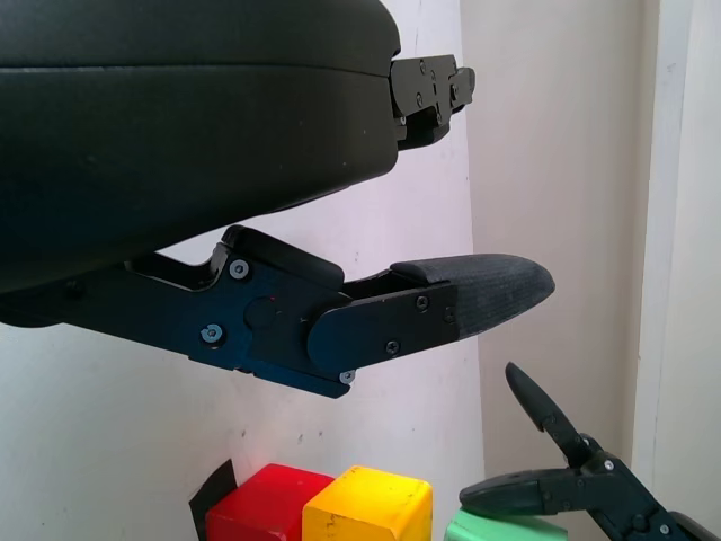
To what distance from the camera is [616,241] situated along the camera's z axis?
53.2 centimetres

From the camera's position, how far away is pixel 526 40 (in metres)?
0.502

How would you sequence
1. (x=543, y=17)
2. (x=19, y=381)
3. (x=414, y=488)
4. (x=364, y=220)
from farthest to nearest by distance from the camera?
(x=543, y=17) > (x=364, y=220) > (x=414, y=488) > (x=19, y=381)

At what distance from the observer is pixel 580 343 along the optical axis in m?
0.584

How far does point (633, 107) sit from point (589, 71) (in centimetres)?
6.3

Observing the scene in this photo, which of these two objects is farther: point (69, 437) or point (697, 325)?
point (697, 325)

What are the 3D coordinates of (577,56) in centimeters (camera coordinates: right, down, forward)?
(24.3, -23.5, 49.0)

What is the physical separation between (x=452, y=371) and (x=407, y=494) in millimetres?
348

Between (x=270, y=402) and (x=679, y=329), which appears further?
(x=679, y=329)

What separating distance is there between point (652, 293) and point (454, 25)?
0.390m

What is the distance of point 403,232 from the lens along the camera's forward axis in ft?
1.279

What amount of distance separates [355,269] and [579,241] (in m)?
0.358

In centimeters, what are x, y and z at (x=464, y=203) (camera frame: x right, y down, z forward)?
(13.1, -8.0, 55.6)

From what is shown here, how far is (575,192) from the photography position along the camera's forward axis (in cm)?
53.1

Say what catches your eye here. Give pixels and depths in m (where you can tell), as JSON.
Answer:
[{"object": "red block", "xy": [255, 506], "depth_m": 0.203}, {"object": "green block", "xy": [508, 528]}]

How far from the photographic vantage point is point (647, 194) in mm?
492

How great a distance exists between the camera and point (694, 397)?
23.89 inches

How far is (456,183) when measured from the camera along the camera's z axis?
0.526 metres
